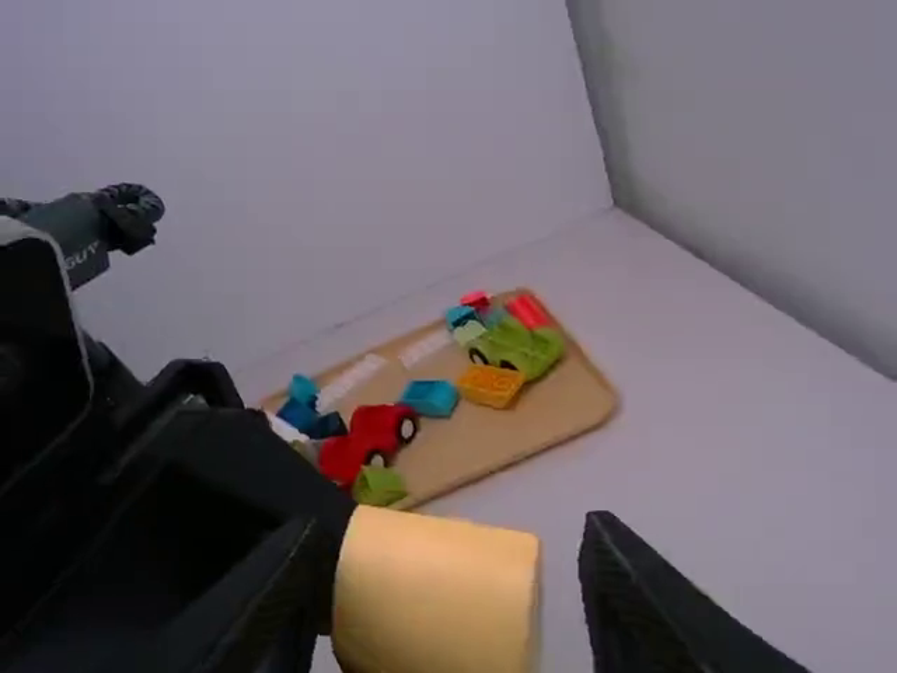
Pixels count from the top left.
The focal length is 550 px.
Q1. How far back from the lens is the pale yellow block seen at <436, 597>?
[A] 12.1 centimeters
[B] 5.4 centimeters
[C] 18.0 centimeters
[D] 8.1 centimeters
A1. [D] 8.1 centimeters

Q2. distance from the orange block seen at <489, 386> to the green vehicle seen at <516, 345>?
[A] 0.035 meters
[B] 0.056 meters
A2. [B] 0.056 meters

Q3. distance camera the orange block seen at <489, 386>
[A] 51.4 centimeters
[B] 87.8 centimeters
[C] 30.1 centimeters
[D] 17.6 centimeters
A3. [A] 51.4 centimeters

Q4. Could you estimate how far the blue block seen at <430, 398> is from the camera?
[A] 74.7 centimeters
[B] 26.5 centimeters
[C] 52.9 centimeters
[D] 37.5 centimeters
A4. [C] 52.9 centimeters

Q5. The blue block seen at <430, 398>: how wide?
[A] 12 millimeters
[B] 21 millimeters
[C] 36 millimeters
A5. [C] 36 millimeters

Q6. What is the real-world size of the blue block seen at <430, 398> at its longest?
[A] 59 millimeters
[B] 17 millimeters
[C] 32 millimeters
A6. [A] 59 millimeters

